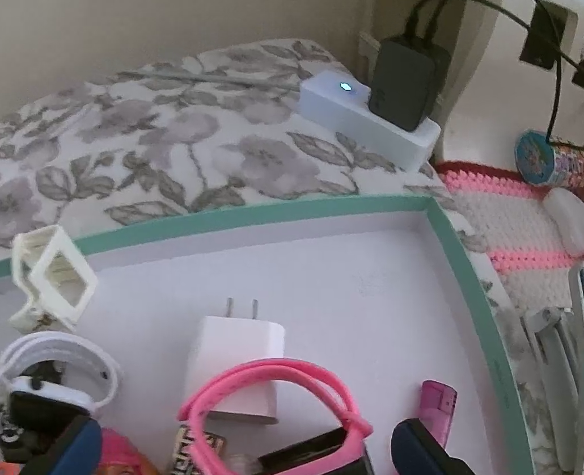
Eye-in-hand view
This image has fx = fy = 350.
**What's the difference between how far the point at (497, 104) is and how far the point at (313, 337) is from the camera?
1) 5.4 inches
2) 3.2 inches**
2

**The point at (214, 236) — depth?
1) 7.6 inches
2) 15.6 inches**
1

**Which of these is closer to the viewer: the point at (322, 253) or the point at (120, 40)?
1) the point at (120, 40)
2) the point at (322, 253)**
2

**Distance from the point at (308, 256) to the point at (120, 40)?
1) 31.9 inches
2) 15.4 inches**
2

